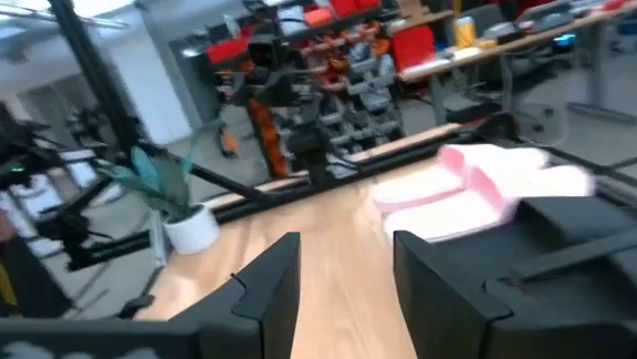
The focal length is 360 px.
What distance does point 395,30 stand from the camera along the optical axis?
118.87 inches

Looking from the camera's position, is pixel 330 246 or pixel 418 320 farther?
pixel 330 246

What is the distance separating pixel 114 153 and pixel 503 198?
0.74m

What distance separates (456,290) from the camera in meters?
0.07

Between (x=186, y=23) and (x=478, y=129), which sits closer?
(x=478, y=129)

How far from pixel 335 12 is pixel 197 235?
8.450 feet

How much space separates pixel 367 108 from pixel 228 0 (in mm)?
3000

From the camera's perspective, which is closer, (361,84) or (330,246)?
(330,246)

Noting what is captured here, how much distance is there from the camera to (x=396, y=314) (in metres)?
0.42

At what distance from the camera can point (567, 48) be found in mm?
3516

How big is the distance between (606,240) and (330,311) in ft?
0.98

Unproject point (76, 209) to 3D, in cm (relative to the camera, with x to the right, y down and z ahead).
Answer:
(-58.9, 7.4, 85.4)

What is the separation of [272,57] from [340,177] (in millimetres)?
320

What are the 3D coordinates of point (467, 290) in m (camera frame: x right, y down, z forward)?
(0.028, 0.021, 0.069)

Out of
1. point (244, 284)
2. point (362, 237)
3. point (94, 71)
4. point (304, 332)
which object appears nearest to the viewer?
point (244, 284)

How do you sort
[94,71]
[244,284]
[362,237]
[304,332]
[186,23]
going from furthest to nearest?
[186,23] > [94,71] > [362,237] > [304,332] > [244,284]

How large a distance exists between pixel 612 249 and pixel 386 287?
0.25 m

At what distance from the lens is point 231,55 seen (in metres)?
3.17

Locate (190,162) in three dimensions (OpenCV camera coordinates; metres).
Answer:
(-0.271, -0.036, 0.756)

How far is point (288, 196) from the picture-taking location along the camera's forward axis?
837 millimetres

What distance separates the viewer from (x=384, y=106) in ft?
9.99

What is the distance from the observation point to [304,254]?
0.60 meters

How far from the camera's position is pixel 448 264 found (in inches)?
3.21
